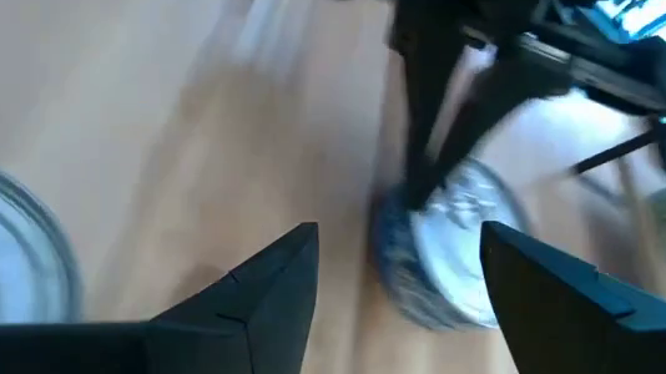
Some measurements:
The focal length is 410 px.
### What's the horizontal offset of the silver lid seen at x=19, y=284 from the tool tip in this view? Roughly is fine. Answer in a sentence.
The lateral offset of the silver lid seen at x=19, y=284 from the gripper fingertips is 10 cm left.

